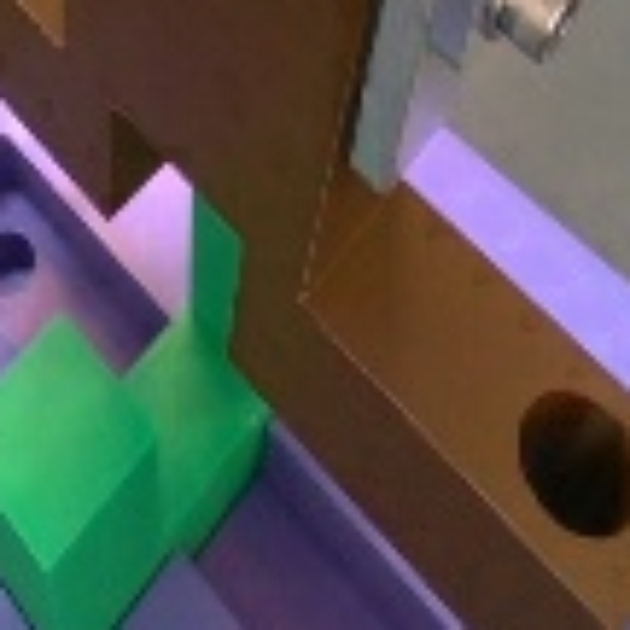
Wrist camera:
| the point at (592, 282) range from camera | 278 mm. |
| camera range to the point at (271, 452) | 252 mm. |
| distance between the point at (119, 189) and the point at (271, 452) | 81 mm. |
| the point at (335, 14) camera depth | 120 mm. |
